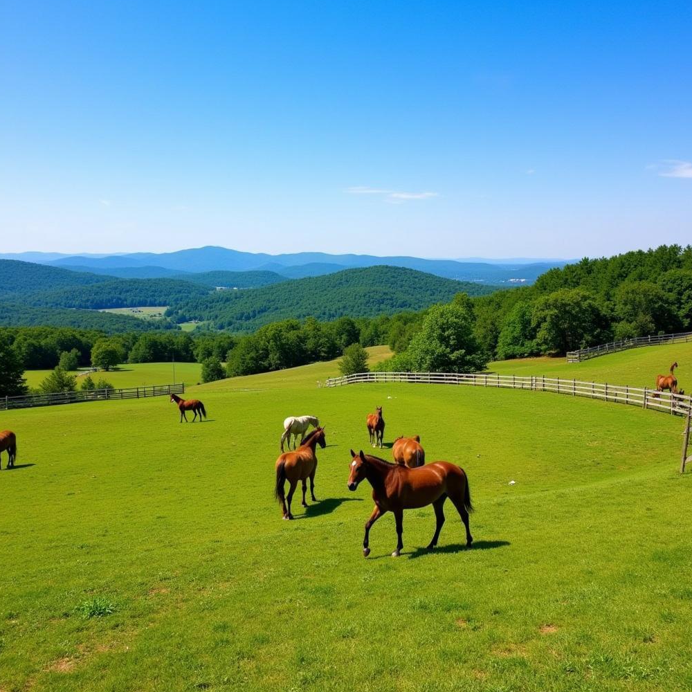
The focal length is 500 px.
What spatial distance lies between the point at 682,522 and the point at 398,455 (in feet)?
25.2

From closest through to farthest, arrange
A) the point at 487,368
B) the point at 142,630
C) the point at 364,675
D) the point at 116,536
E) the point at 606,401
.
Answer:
the point at 364,675 → the point at 142,630 → the point at 116,536 → the point at 606,401 → the point at 487,368

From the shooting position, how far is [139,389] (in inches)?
2076

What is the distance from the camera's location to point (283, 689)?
19.1 feet

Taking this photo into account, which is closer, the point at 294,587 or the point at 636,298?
the point at 294,587

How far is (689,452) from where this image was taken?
62.2 feet

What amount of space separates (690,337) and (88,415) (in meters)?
67.3

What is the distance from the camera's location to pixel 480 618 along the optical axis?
7022mm

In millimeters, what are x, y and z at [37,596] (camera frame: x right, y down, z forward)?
(-5693, 4626, 9183)

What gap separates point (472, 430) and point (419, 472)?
1590 centimetres

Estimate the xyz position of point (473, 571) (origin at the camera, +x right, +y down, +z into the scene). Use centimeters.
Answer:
(227, 401, 882)

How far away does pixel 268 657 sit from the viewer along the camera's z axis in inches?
258

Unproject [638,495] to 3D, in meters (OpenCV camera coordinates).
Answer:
(7.92, 4.06, 13.42)

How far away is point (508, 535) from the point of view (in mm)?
10813

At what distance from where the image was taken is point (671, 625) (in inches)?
250

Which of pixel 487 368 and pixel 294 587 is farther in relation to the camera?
pixel 487 368

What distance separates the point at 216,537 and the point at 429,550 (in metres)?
5.58

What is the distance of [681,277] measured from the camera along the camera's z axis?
75.5m

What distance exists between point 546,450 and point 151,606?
17256 millimetres

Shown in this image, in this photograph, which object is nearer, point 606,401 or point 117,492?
point 117,492

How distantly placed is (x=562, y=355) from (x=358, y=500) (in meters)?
66.8

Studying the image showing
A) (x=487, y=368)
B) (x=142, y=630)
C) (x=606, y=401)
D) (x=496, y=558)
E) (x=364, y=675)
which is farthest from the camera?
(x=487, y=368)

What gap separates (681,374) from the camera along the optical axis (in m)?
39.1
